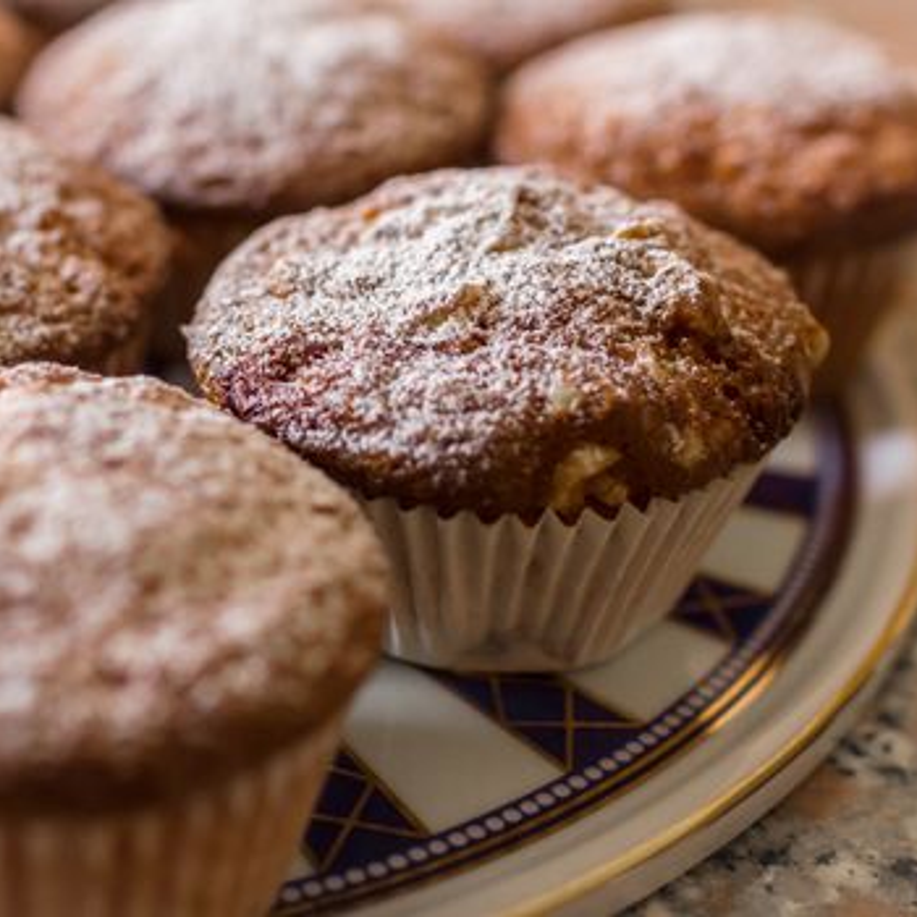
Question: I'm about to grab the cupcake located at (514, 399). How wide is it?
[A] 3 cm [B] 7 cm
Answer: B

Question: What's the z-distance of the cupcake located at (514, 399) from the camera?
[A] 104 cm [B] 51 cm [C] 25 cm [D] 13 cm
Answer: C

